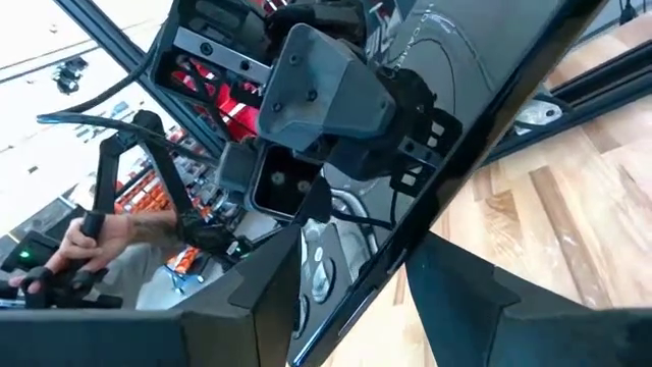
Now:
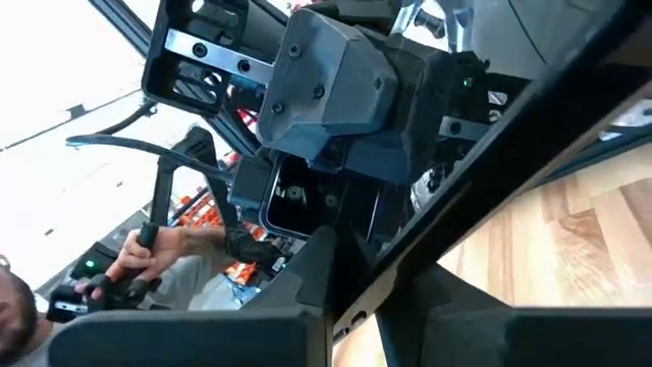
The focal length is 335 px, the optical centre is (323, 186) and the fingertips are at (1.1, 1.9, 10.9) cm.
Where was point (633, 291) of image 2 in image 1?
[536, 251]
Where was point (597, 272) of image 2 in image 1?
[511, 239]
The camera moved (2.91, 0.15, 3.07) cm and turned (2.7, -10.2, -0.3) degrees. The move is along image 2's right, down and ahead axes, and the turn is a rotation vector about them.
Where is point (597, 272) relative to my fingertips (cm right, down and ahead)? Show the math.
Match in image 1: (511, 239)
Lens distortion: small
Corrected for the turn = (511, 239) rotated by (-2.7, 10.2, 0.3) degrees = (601, 265)
Parallax in y = 265 - 272 = -7 px, too small to triangulate
Estimated depth ≈ 25.7 cm
Right of the camera ≈ 21.3 cm
Down from the camera ≈ 6.7 cm
From the fingertips = (right, down, depth) - fingertips = (21.3, 6.7, 25.7) - (1.1, 1.9, 10.9) = (20.2, 4.8, 14.8) cm
Is that point where the fingertips would close? no
